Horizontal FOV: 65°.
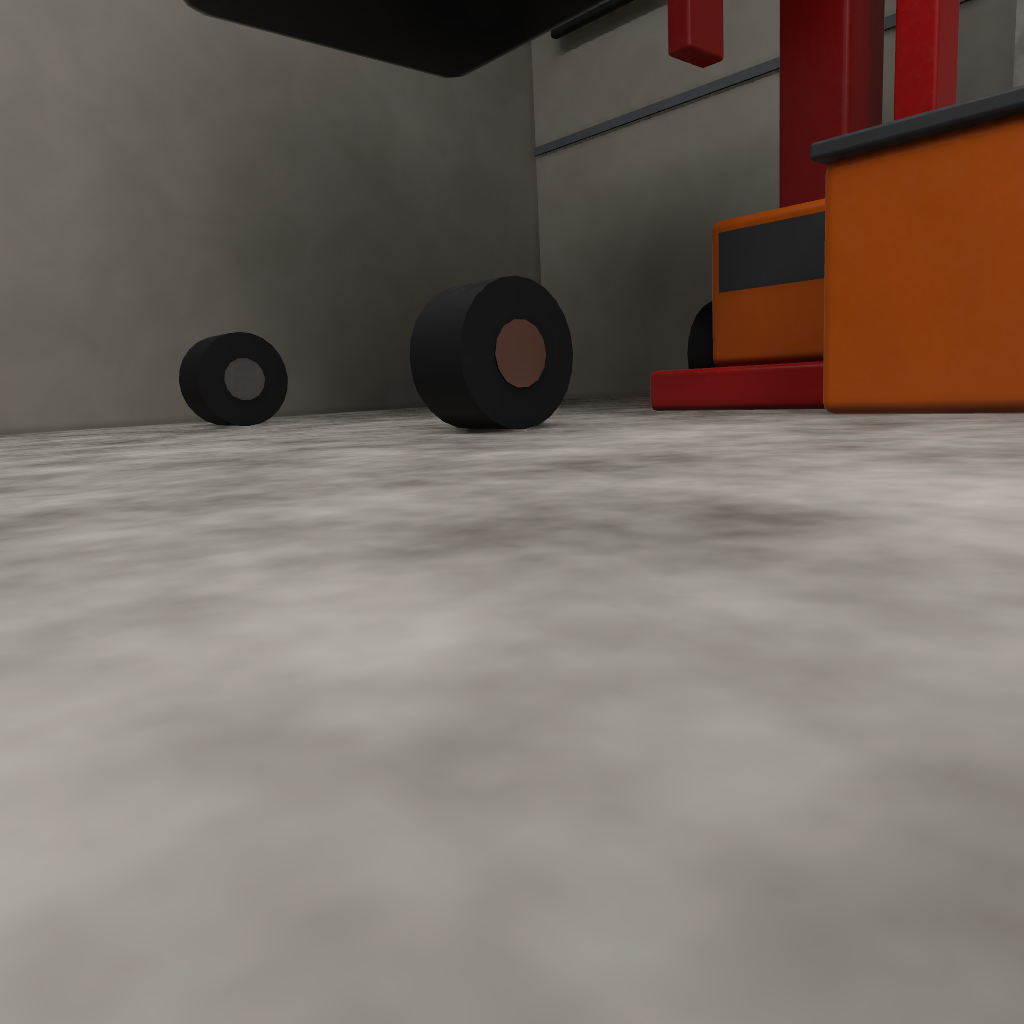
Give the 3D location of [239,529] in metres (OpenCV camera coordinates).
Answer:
(-0.224, 0.014, 0.662)

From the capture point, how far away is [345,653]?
33.3cm

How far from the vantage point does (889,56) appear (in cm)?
362.8

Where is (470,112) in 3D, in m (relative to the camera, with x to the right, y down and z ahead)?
(-0.260, -2.499, 5.038)

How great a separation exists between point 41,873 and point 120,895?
0.025m

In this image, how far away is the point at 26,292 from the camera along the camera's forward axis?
11.665 feet

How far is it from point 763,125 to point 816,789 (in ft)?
15.041

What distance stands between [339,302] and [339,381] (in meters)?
0.442

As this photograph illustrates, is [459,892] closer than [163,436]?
Yes

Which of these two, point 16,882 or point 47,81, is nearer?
point 16,882

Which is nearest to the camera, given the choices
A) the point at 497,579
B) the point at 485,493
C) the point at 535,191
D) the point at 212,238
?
the point at 497,579

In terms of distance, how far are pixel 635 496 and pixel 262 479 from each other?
545 millimetres

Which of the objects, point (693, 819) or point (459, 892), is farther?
point (693, 819)

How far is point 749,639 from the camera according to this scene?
1.068ft

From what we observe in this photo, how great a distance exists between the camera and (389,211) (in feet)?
15.483

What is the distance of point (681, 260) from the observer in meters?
4.610

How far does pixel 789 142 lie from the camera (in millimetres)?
2514

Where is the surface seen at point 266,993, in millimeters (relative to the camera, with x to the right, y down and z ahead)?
(-44, 87, 145)

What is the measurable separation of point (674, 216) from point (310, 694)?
4.765 m

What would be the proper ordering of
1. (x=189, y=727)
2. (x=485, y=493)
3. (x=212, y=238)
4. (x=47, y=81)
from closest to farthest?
(x=189, y=727) → (x=485, y=493) → (x=47, y=81) → (x=212, y=238)

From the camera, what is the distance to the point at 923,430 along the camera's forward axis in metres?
1.327

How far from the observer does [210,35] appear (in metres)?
3.975

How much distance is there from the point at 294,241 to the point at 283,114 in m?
0.645
